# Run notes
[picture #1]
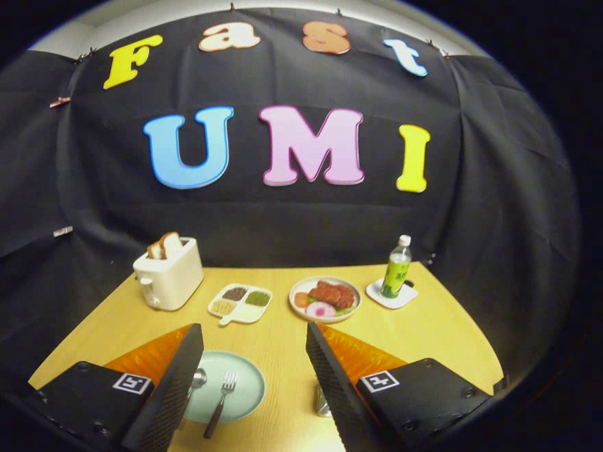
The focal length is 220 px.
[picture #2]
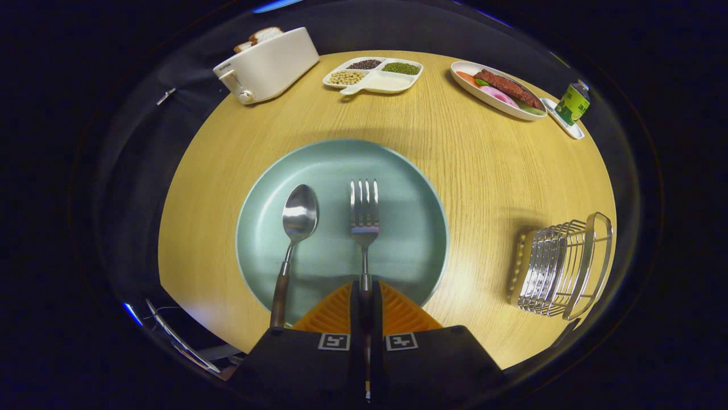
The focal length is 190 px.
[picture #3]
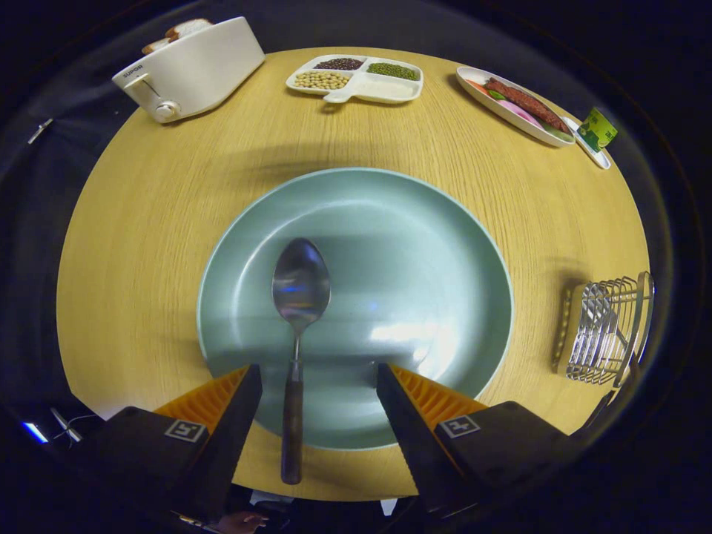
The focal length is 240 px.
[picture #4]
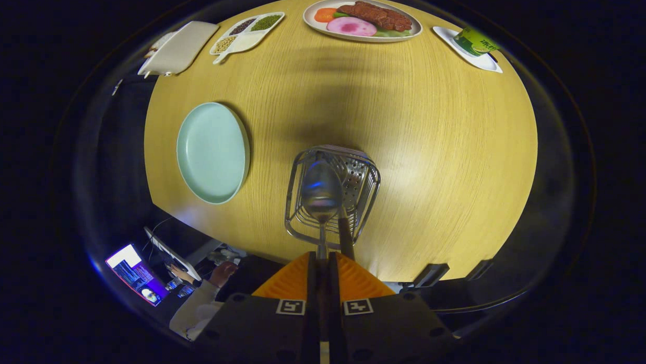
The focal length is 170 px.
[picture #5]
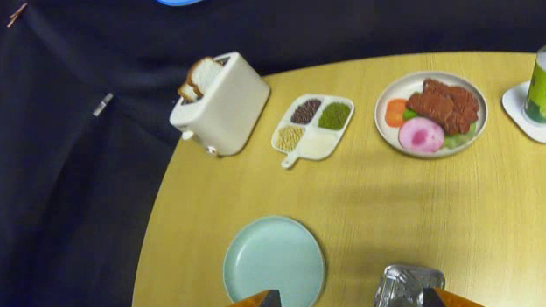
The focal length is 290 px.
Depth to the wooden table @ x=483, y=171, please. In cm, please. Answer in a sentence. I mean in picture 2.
The depth is 17.8 centimetres.

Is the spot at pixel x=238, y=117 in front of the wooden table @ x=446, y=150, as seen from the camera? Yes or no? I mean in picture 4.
No

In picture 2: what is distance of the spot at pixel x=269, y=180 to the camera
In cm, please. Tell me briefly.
About 17.7 centimetres.

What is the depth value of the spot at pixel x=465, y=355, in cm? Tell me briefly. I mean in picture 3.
About 14.7 centimetres.

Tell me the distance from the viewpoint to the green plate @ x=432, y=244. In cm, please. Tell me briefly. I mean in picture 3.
Roughly 16.4 centimetres from the viewpoint.

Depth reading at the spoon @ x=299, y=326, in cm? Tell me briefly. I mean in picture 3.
Around 15.0 centimetres.

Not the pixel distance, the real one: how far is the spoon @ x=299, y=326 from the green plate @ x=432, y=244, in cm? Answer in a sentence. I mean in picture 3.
My estimate is 11.1 centimetres.

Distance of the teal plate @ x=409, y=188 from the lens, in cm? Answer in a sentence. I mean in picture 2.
Its depth is about 16.9 centimetres.

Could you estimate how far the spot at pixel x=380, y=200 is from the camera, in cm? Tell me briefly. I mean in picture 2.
About 17.5 centimetres.

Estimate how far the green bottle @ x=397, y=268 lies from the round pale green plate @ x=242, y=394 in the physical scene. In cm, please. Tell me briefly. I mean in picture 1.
49.8 centimetres

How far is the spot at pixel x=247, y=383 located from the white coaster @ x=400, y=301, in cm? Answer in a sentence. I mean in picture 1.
I get 47.9 centimetres.

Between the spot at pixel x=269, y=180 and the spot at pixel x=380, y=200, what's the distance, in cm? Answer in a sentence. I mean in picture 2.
That's roughly 12.0 centimetres.

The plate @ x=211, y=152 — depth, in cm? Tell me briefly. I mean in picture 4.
Roughly 27.5 centimetres from the viewpoint.

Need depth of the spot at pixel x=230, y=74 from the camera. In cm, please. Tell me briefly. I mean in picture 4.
Maybe 22.7 centimetres.

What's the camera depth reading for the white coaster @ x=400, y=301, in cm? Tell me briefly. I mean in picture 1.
About 58.1 centimetres.

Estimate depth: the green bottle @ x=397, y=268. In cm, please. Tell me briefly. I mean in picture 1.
Depth: 55.7 centimetres.

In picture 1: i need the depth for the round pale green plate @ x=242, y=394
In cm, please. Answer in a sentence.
I'd estimate 28.1 centimetres.

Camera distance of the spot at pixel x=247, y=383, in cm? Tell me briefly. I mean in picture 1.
About 30.9 centimetres.

